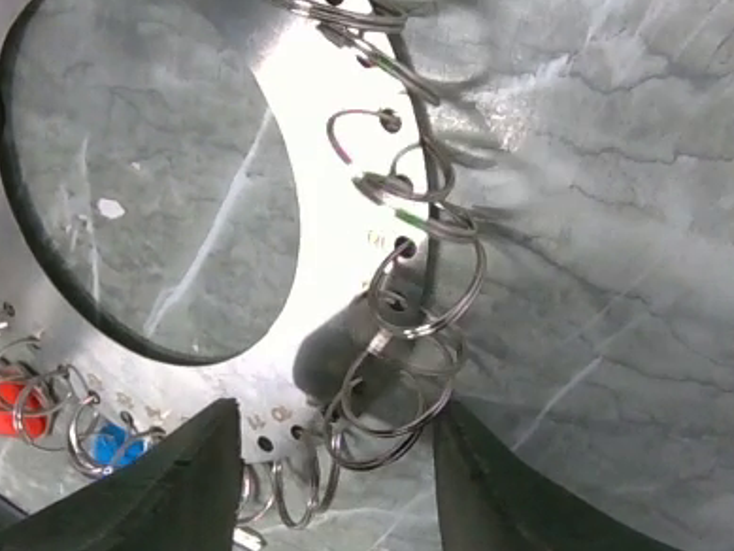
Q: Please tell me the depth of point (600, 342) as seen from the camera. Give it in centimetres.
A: Depth: 12.7 cm.
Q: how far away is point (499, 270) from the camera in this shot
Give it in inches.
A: Point (499, 270) sits about 5.2 in away.
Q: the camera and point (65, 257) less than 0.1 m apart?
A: No
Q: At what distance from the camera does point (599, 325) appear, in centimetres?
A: Somewhere near 12.7 cm.
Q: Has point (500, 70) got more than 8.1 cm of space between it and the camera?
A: Yes
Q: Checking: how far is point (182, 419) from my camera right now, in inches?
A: It's 7.2 in away.
